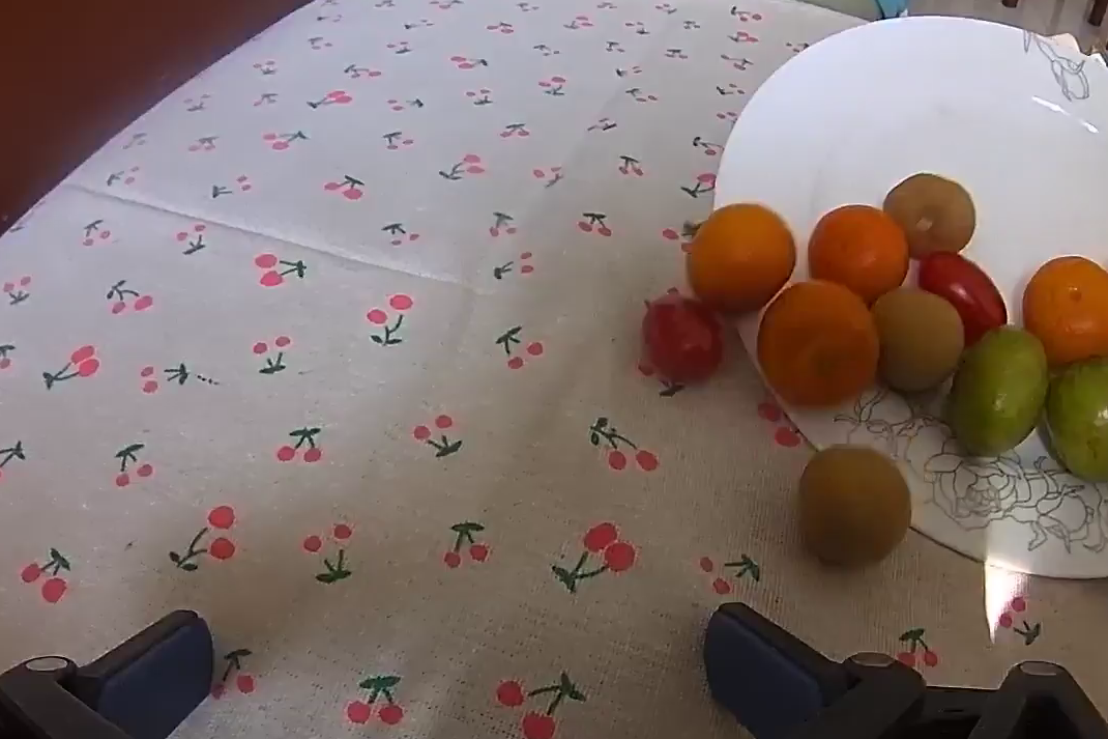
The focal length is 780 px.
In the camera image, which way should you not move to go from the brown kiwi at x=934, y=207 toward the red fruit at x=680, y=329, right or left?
Right
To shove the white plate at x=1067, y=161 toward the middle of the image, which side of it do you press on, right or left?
Right
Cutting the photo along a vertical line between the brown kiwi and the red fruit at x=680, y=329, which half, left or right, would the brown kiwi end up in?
Right
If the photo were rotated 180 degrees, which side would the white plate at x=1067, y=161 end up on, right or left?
Left
